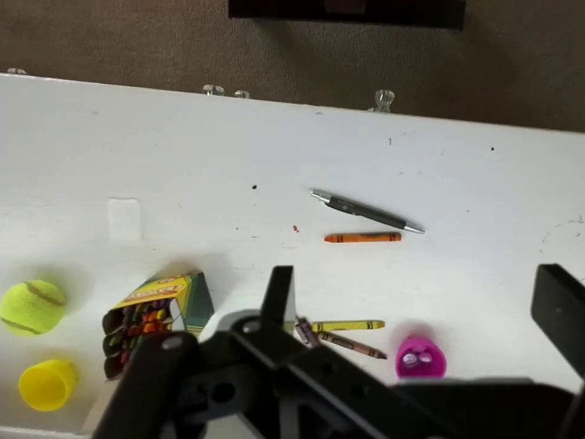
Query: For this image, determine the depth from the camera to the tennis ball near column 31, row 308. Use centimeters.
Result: 52.8 cm.
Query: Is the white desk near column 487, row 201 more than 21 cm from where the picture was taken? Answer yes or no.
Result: Yes.
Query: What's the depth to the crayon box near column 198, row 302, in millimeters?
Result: 522 mm.
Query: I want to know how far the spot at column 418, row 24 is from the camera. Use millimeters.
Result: 1259 mm.
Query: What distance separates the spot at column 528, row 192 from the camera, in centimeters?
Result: 49.9 cm.
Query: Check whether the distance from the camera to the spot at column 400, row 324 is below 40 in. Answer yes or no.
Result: Yes.
